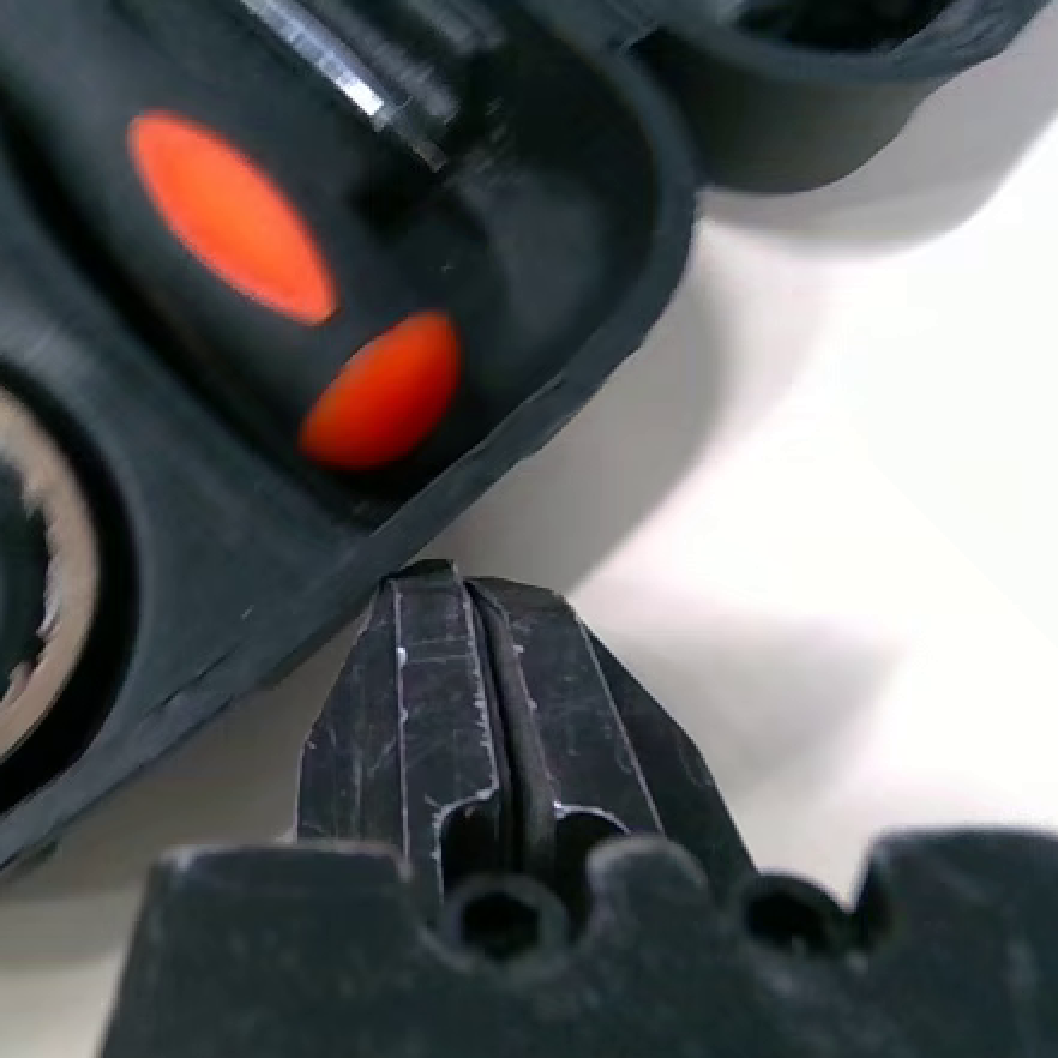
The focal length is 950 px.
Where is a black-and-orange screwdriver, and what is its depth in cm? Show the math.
Pixel: (255, 265)
Opposite edges: (119, 262), (260, 136)
Apparent size = √((260 - 119)² + (262 - 136)²) = 189 px
Physical size ≈ 2.3 cm
Depth = focal length × physical size / apparent size = 950 × 2.3 / 189 = 11.6 cm
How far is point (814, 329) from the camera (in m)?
0.127
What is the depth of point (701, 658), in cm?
11.0
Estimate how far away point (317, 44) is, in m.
0.122
